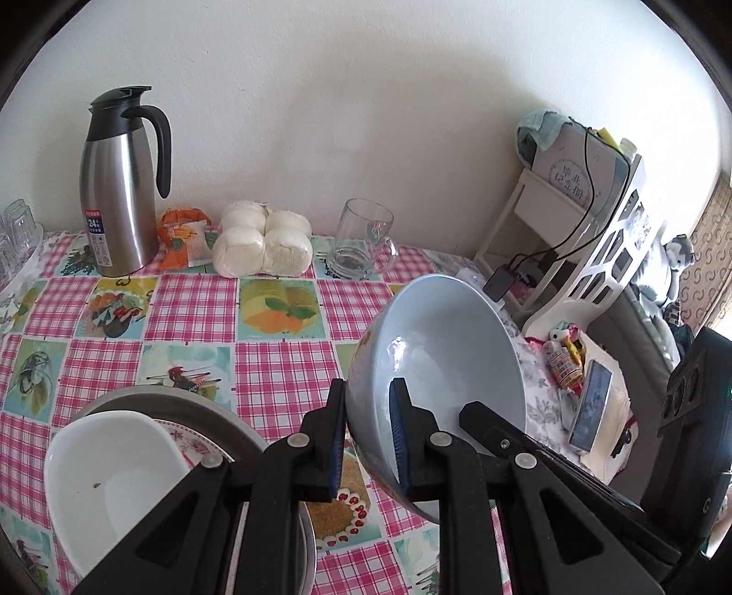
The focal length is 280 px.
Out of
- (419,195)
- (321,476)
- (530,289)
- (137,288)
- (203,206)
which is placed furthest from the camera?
(530,289)

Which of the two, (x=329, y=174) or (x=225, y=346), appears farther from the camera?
(x=329, y=174)

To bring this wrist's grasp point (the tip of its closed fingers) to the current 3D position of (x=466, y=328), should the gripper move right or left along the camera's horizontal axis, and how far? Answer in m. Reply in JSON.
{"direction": "right", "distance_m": 0.061}

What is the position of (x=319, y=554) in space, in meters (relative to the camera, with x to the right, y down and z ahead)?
(-0.041, 0.217, 0.182)

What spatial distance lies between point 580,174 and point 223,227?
660mm

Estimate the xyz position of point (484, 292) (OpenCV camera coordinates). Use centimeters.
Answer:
(23.8, -4.5, 52.2)

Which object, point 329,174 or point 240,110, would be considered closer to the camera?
point 240,110

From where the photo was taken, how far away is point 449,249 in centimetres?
69.6

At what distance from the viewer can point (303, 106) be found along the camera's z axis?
367 mm

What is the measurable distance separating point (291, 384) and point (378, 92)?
485mm

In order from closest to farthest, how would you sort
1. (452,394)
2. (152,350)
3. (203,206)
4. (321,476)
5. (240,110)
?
(321,476), (452,394), (152,350), (240,110), (203,206)

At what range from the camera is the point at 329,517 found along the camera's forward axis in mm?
213

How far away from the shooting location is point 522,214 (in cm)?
56.5

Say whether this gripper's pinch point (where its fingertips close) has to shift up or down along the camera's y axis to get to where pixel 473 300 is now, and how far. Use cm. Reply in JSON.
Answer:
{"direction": "up", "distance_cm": 4.3}

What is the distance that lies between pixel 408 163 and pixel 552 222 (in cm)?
33.5

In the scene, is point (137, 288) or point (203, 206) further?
point (203, 206)

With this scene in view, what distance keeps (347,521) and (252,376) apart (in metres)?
0.184

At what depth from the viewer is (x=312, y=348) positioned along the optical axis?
34.4cm

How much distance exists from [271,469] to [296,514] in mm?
14

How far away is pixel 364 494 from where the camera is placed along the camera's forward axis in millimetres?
238

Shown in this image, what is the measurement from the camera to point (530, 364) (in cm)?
46.7

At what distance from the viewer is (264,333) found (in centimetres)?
33.4

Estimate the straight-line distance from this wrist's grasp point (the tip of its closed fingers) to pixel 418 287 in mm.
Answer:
55

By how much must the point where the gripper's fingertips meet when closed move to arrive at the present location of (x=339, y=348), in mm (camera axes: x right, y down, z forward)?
(-33, 8, 226)

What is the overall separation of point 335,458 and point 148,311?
353 millimetres

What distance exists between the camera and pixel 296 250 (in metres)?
0.377

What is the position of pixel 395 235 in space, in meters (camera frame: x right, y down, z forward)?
(0.069, -0.181, 0.625)
